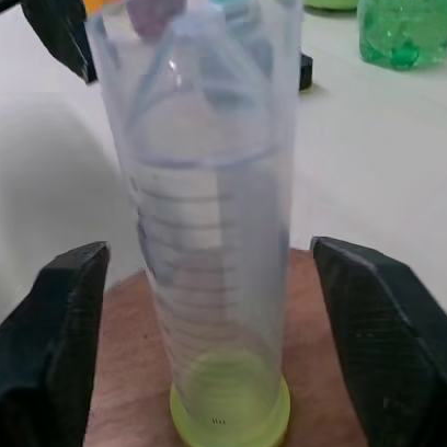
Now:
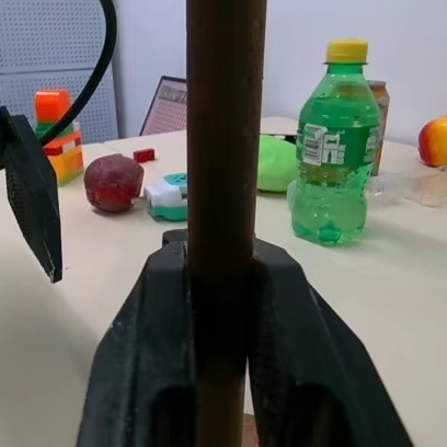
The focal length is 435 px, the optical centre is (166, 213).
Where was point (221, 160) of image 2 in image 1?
moved
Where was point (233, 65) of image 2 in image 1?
moved
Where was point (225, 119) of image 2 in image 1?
moved
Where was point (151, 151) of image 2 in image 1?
out of view
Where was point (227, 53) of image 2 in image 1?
moved
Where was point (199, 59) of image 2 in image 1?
moved
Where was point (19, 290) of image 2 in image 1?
[60, 135]
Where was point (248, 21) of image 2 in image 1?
moved
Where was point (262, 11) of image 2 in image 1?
out of view
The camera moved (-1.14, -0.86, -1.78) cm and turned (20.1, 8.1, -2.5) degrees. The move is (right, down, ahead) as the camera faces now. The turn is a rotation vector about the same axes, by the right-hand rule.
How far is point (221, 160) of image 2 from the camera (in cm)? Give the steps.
In image 1: it moved, so can't triangulate
Depth ≈ 7.3 cm
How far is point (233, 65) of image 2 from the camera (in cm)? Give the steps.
In image 1: it moved, so can't triangulate
Depth ≈ 6.9 cm
